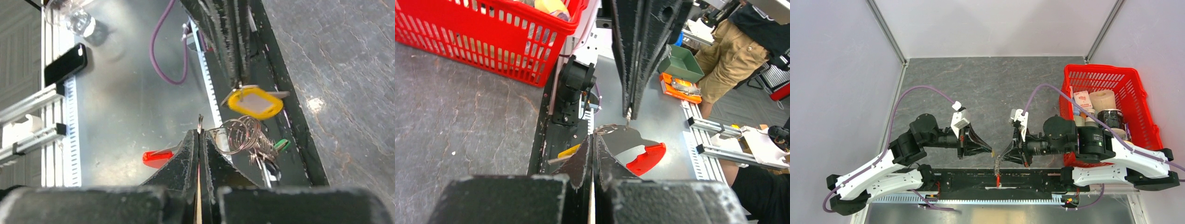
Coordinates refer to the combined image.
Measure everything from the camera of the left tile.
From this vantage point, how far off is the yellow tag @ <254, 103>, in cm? I'd say 16.3 cm.
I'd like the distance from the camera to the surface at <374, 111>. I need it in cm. Looks like 41.3 cm.
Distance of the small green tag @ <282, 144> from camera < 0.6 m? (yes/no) Yes.
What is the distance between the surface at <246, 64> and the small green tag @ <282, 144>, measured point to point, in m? approx 0.340 m
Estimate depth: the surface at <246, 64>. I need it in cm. That's 14.5 cm.
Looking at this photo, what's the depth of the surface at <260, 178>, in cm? About 45.8 cm.
